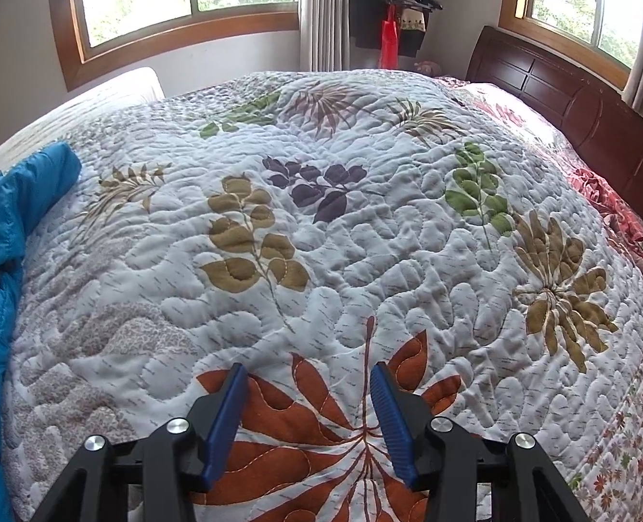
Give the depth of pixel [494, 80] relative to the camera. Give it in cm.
157.3 centimeters

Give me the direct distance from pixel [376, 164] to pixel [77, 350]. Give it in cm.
22.8 centimeters

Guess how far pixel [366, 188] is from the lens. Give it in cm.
20.7 centimeters

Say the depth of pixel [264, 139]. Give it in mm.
265 millimeters

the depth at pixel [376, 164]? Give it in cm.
22.1 centimeters

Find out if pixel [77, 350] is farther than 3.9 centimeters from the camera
yes

